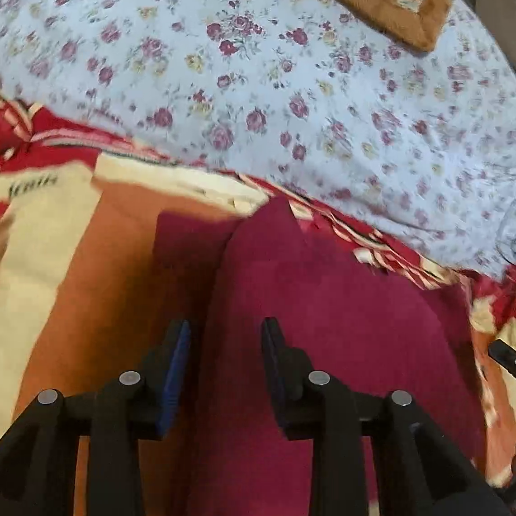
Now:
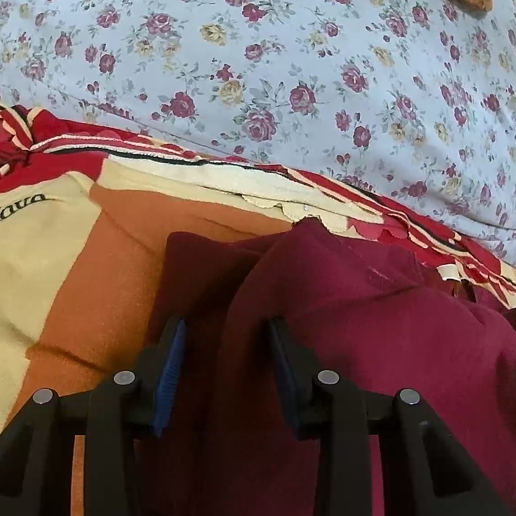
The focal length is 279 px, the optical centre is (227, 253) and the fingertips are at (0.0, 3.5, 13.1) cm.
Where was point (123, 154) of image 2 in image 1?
[112, 153]
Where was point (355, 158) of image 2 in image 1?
[292, 168]
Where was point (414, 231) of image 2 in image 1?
[339, 227]
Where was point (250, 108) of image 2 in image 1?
[215, 125]
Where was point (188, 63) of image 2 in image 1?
[172, 84]
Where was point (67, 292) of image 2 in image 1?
[74, 265]
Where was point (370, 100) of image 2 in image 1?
[309, 124]
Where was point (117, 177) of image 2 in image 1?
[111, 171]
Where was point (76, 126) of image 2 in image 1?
[72, 125]
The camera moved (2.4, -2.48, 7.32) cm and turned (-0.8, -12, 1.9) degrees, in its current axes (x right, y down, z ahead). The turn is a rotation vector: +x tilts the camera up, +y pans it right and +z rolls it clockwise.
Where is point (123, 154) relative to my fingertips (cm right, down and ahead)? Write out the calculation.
Same point in image 1: (112, 153)
Lens distortion: too large to triangulate
Depth by eye ≈ 23.8 cm
Right of the camera ≈ -9.8 cm
Down from the camera ≈ -9.3 cm
Offset = (right, down, depth) − fingertips = (-9.8, -9.3, 23.8) − (0.0, 3.5, 13.1) = (-9.8, -12.8, 10.7) cm
Between the fingers? no
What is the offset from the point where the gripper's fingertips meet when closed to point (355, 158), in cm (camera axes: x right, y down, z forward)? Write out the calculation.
Same point in image 1: (292, 168)
Lens distortion: too large to triangulate
Depth by eye ≈ 24.5 cm
Right of the camera ≈ 12.7 cm
Down from the camera ≈ -9.5 cm
Offset = (right, down, depth) − fingertips = (12.7, -9.5, 24.5) − (0.0, 3.5, 13.1) = (12.7, -13.0, 11.4) cm
Between the fingers? no
